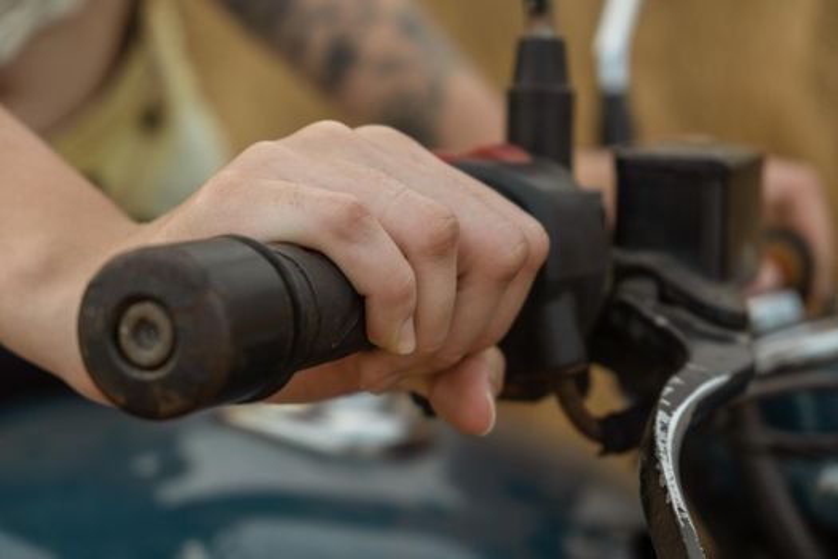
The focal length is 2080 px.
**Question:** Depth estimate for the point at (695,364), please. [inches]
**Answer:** The camera is 22.3 in from the point at (695,364).

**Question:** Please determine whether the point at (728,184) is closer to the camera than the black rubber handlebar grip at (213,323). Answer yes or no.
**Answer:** No.

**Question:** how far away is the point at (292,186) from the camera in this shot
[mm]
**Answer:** The depth is 478 mm.

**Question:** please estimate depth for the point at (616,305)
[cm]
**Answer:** 61.2 cm from the camera.

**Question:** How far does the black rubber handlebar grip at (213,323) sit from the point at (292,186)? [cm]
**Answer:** The distance is about 6.2 cm.

